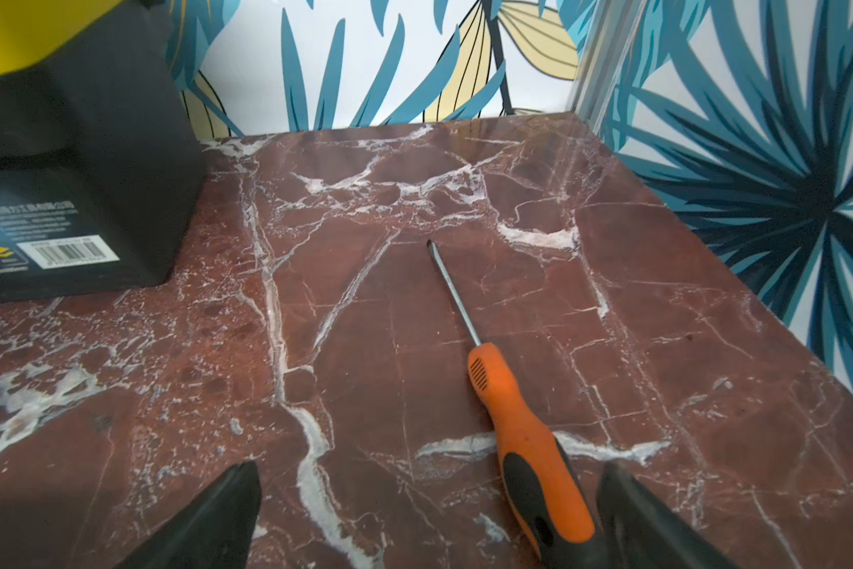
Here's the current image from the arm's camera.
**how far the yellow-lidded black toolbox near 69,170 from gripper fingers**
8.2 inches

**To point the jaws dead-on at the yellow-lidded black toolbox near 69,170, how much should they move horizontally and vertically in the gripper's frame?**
left by 6.7 inches and up by 2.3 inches

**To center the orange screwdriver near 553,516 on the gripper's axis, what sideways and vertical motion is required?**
right by 2.0 inches and down by 1.9 inches

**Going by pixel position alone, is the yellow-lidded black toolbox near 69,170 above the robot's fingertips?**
yes

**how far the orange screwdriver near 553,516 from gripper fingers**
2.9 inches

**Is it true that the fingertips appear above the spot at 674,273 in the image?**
no

